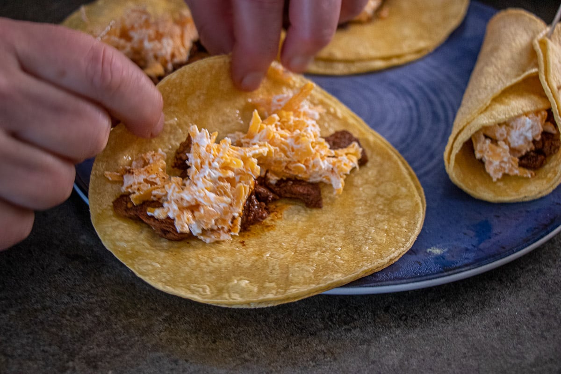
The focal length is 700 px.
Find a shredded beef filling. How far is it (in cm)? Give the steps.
Pixel: (250, 204)
Endpoints: (119, 214), (365, 160)
Apparent span = √((365 - 119)² + (214 - 160)²) = 252 px
Physical span ≈ 11.4 cm
Distance from the camera = focal length · physical span / apparent span = 700 · 11.4 / 252 = 31.7 cm
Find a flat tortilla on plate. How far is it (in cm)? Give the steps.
Pixel: (282, 235)
Endpoints: (91, 179), (420, 227)
Apparent span = √((420 - 91)² + (227 - 179)²) = 332 px
Physical span ≈ 14.6 cm
Distance from the camera = focal length · physical span / apparent span = 700 · 14.6 / 332 = 30.8 cm
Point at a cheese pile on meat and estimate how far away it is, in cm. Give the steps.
Pixel: (237, 168)
Endpoints: (134, 202), (354, 141)
Apparent span = √((354 - 134)² + (202 - 141)²) = 228 px
Physical span ≈ 9.9 cm
Distance from the camera = focal length · physical span / apparent span = 700 · 9.9 / 228 = 30.4 cm
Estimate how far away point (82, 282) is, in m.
0.297
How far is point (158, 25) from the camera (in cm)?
39.4
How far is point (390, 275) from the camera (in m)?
0.295
